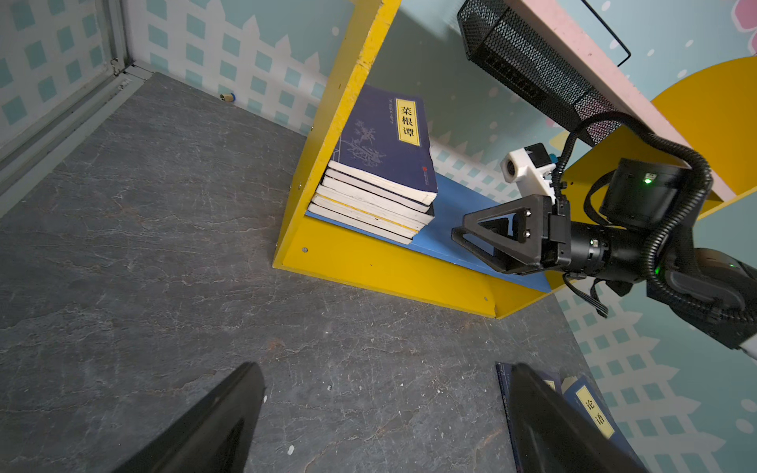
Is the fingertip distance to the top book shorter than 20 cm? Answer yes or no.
No.
